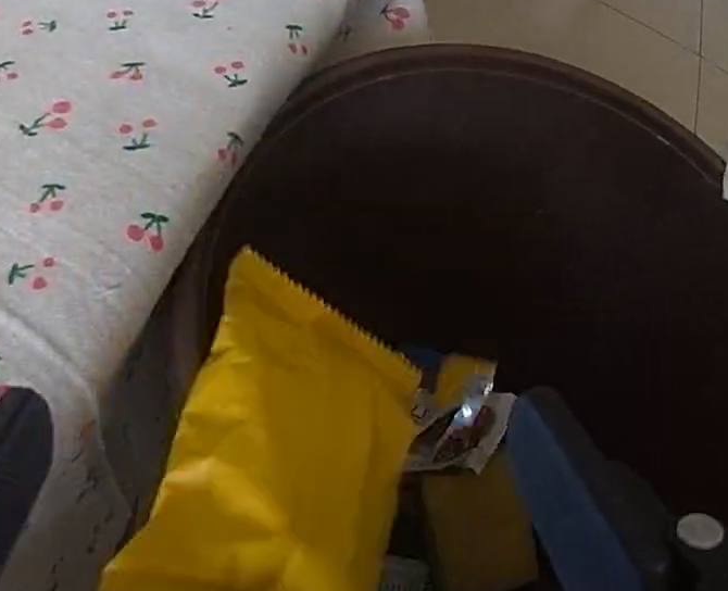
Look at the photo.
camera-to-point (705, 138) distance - 30.1 in
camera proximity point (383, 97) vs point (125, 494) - point (125, 494)
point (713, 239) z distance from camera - 11.3 in
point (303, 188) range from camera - 10.5 in
